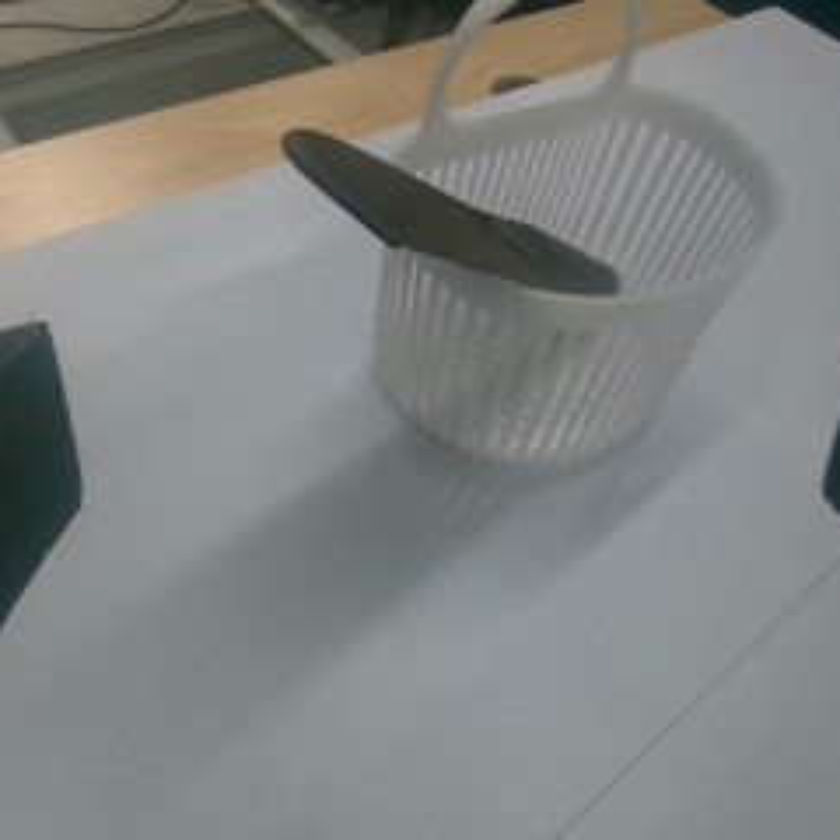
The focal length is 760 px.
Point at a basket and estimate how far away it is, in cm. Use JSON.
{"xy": [530, 372], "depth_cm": 23.3}
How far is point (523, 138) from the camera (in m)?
0.27
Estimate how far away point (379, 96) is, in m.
0.47
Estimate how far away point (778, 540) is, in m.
0.28
